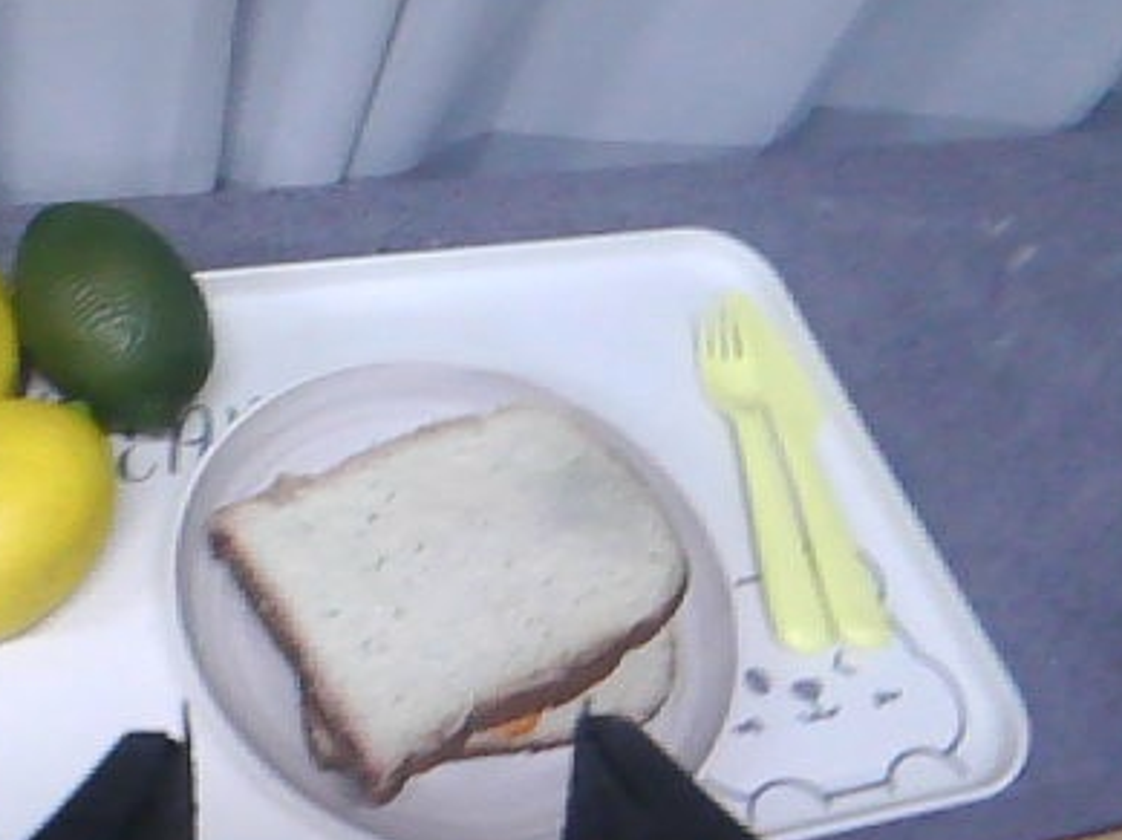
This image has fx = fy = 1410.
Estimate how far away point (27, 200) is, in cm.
58.5
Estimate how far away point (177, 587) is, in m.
0.46
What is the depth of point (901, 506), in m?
0.55
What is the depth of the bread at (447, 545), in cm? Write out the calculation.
Real span ≈ 10.4 cm
Endpoints: (389, 439), (536, 708)
Span in the image = sqrt((536 - 389)^2 + (708 - 439)^2) = 307 px
Depth = focal length * real span / span in the image = 1410 * 10.4 / 307 = 47.8 cm
